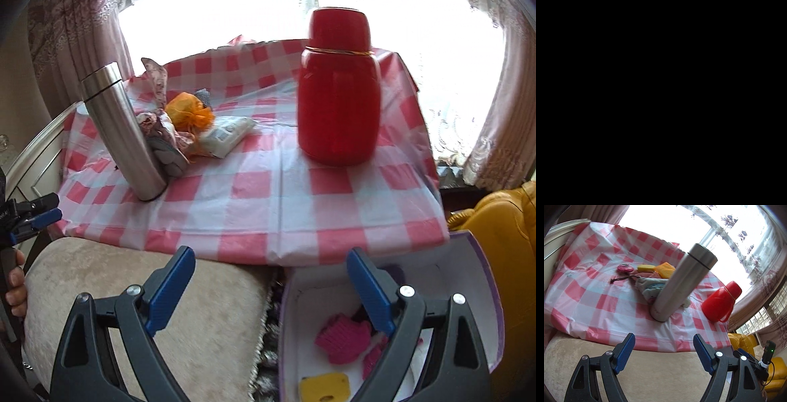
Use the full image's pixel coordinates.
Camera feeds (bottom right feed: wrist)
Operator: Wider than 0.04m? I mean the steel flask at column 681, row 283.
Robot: yes
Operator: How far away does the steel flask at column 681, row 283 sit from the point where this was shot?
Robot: about 184mm
